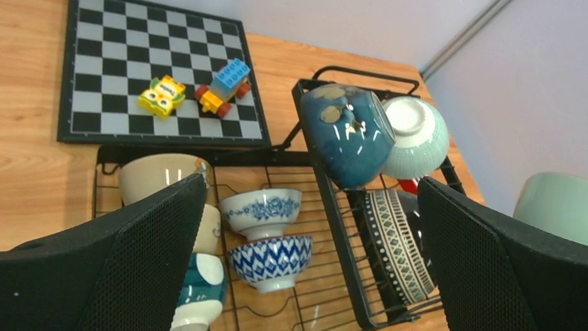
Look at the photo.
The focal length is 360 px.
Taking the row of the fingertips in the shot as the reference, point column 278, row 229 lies below it.
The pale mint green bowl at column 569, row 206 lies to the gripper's right.
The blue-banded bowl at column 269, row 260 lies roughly 311mm from the fingertips.
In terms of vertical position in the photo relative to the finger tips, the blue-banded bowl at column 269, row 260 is further down.
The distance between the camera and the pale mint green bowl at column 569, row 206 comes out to 240mm.
